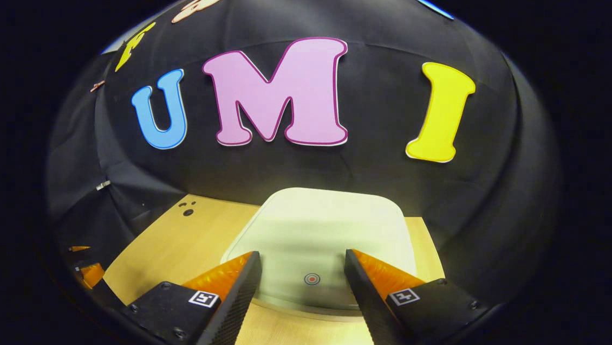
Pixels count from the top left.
Quick one: the point at (410,276) nearer the lens than the point at (193,198)? Yes or no?
yes

What's the camera's distance to the point at (310,144)?
0.407 metres

Where along the depth axis is the point at (347,195), counting from the camera?
0.255 metres

